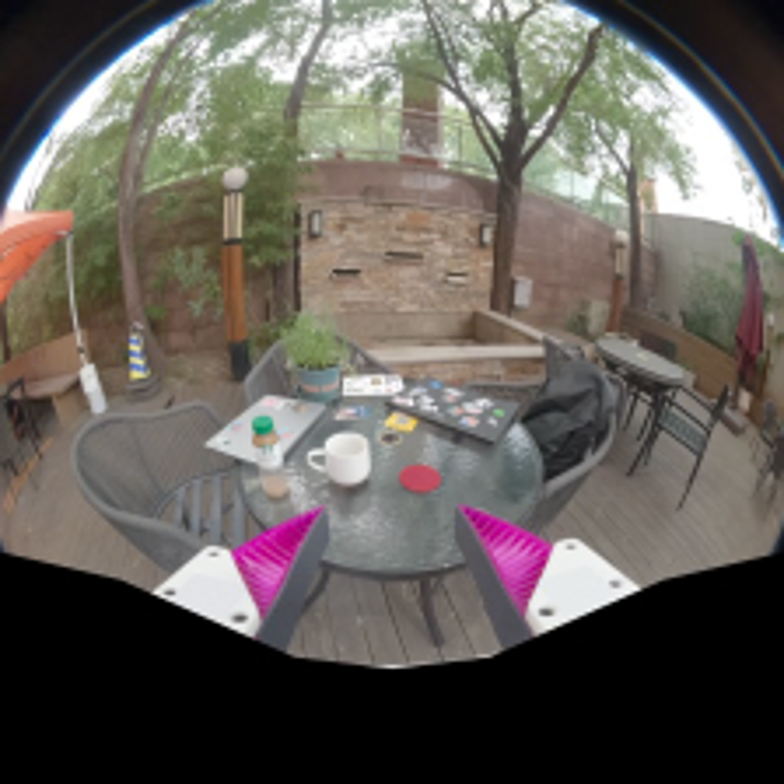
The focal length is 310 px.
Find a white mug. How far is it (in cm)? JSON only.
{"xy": [348, 456], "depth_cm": 56.5}
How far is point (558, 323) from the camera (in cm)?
456.4
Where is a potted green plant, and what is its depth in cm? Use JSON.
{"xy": [313, 348], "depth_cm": 88.1}
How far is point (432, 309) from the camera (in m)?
3.952
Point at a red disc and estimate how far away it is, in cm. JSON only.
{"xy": [414, 477], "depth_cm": 63.0}
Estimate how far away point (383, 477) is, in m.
0.632
